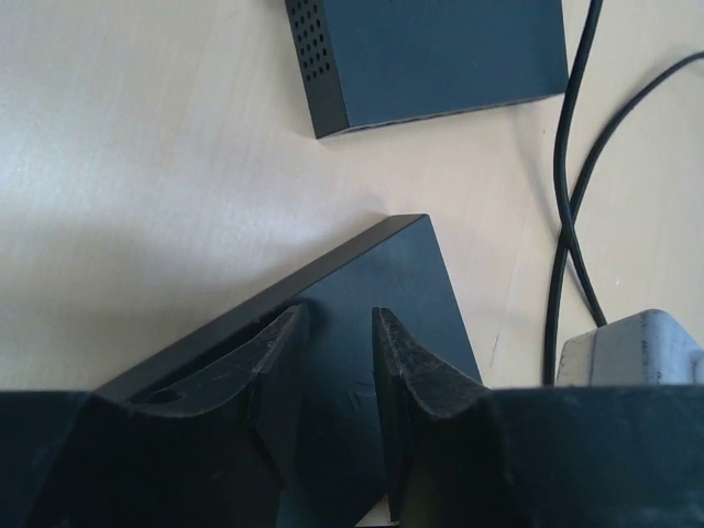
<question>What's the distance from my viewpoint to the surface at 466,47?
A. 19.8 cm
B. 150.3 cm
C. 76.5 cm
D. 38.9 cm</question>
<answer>A</answer>
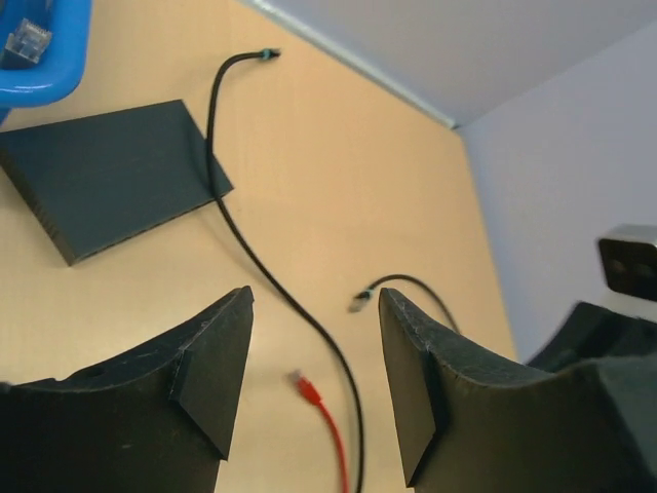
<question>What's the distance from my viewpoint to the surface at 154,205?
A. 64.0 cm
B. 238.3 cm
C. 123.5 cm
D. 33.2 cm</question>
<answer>D</answer>
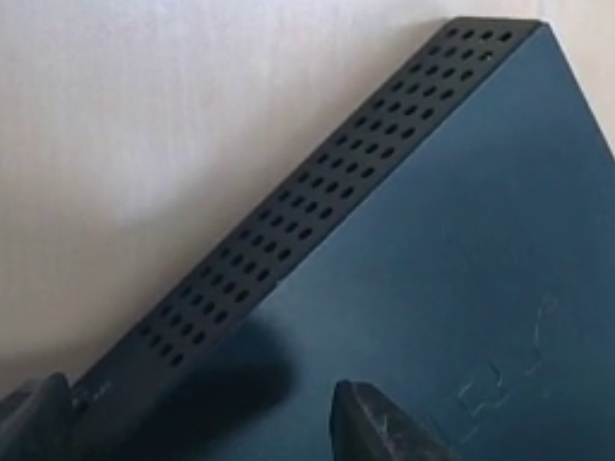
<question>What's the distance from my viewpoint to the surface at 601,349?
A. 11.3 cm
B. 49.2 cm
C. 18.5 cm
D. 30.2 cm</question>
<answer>C</answer>
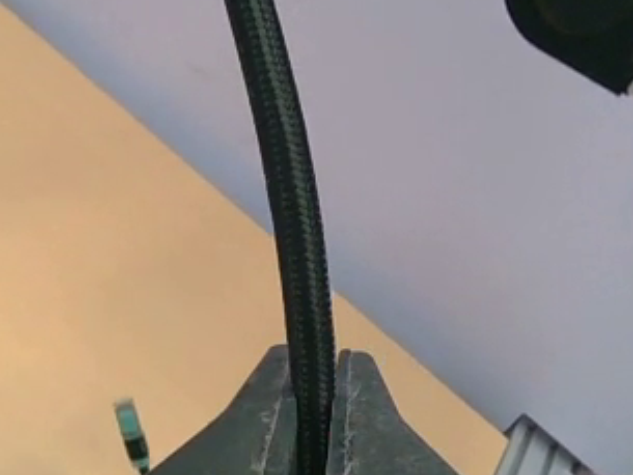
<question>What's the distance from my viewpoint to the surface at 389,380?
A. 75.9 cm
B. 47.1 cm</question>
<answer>A</answer>
